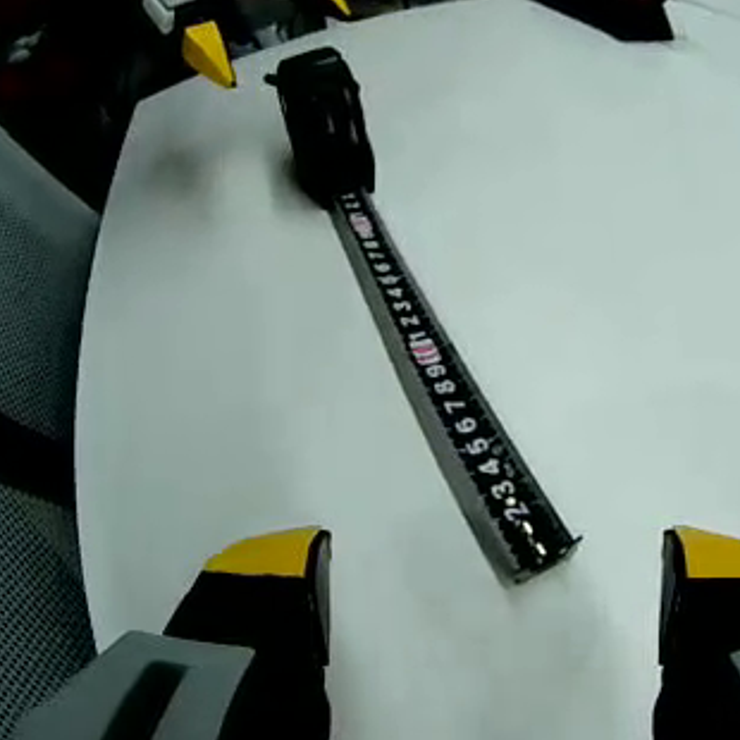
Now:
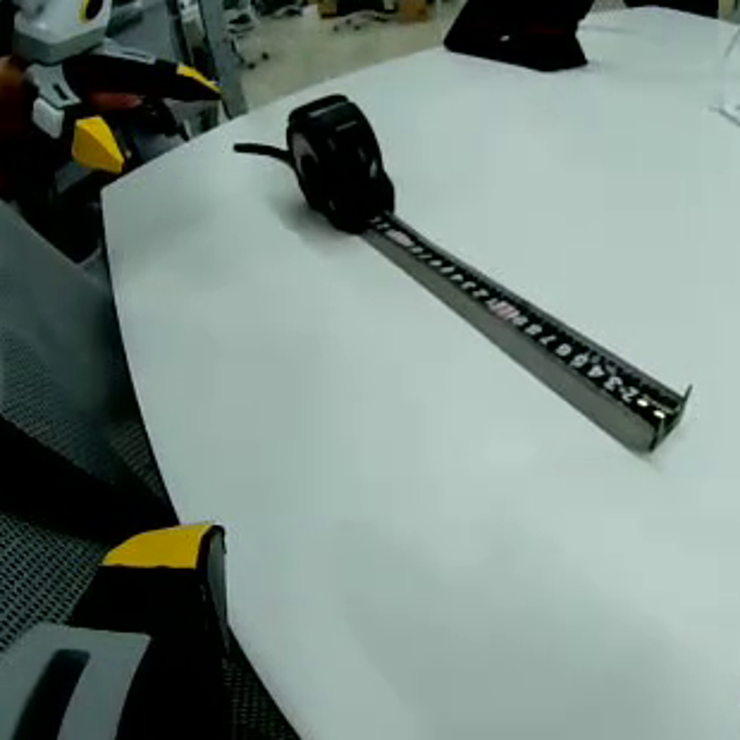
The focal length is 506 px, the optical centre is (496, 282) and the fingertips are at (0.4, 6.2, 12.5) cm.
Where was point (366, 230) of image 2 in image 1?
[334, 207]
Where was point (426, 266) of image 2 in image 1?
[370, 268]
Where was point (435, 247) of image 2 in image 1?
[392, 244]
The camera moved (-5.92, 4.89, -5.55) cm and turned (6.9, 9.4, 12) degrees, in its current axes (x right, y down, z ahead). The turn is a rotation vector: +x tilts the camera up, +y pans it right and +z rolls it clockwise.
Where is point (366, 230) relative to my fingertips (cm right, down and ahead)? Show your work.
Same point in image 1: (334, 207)
Lens distortion: small
With the camera's turn undone = (334, 207) rotated by (-6.9, -9.4, -12) degrees = (232, 312)
Parallax in x = 232 − 366 = -134 px
Pixels from centre = 232 − 496 = -264 px
Depth = (focal length × move right − pixels from centre × move ahead) ÷ parallax = (506 × (-5.92) − (-264) × (-5.55)) ÷ (-134) = (-2995.52 − 1465.2) ÷ (-134) = -4460.72 ÷ (-134) = 33.3 cm
Right of the camera ≈ -8.8 cm
Down from the camera ≈ -3.6 cm
From the fingertips = (right, down, depth) − fingertips = (-8.8, -3.6, 33.3) − (0.4, 6.2, 12.5) = (-9.2, -9.8, 20.8) cm
Would the fingertips close on that exact spot? no
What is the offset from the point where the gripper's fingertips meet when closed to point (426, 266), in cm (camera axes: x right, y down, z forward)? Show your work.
Same point in image 1: (370, 268)
Lens distortion: small
With the camera's turn undone = (370, 268) rotated by (-6.9, -9.4, -12) degrees = (283, 367)
Parallax in x = 283 − 426 = -143 px
Pixels from centre = 283 − 496 = -213 px
Depth = (focal length × move right − pixels from centre × move ahead) ÷ parallax = (506 × (-5.92) − (-213) × (-5.55)) ÷ (-143) = (-2995.52 − 1182.15) ÷ (-143) = -4177.67 ÷ (-143) = 29.2 cm
Right of the camera = (x − centre x) × depth ÷ focal length = (426 − 496) × 29.2 ÷ 506 = -4.0 cm
Down from the camera = (y − centre y) × depth ÷ focal length = (266 − 282) × 29.2 ÷ 506 = -0.9 cm
From the fingertips = (right, down, depth) − fingertips = (-4.0, -0.9, 29.2) − (0.4, 6.2, 12.5) = (-4.4, -7.1, 16.7) cm
Would the fingertips close on that exact spot? no
